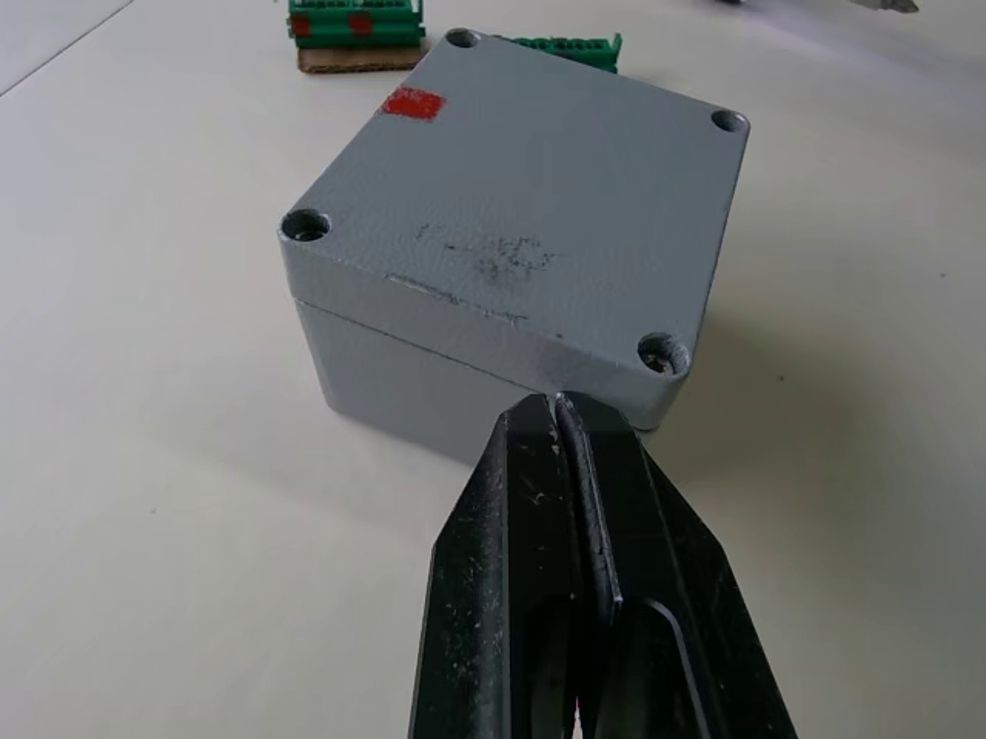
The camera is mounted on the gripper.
Test: the grey box width greater than 100 millimetres? no
Which is the closer of the two, the green terminal block at <350, 30> or the grey box? the grey box
Distance of the green connector at <596, 50> from the lens? No need to be exact. Say it as you would aloud. two hundred nineteen millimetres
